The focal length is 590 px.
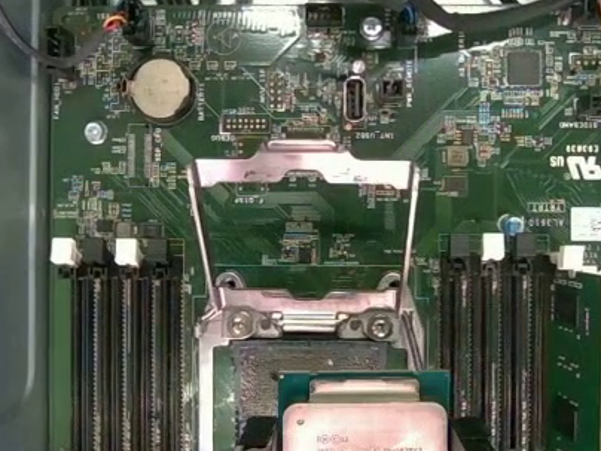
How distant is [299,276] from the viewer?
0.201m

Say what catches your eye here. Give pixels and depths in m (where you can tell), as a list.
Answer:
- coin battery (159, 85): 0.198 m
- cpu cover (302, 165)
- card (570, 369): 0.176 m

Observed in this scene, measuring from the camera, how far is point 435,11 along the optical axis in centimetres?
17.5

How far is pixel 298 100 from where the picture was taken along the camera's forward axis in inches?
7.90

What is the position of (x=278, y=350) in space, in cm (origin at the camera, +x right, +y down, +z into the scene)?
(-0.7, 4.1, 19.7)

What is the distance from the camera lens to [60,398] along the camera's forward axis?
0.205 meters

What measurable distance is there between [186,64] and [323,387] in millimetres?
118

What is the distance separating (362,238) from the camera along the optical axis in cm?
20.0

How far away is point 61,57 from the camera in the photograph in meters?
0.197

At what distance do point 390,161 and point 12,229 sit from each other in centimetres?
12.4

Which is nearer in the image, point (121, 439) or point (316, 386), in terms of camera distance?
point (316, 386)

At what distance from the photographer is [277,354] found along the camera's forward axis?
0.646 ft

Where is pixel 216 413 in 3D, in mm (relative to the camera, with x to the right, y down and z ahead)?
(-28, 63, 201)

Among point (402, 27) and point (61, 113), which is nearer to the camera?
point (402, 27)

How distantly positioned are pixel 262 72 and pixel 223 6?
0.026 meters

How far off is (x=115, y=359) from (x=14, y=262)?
0.046 metres

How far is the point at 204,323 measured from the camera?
19.9 centimetres

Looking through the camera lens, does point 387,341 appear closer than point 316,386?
No
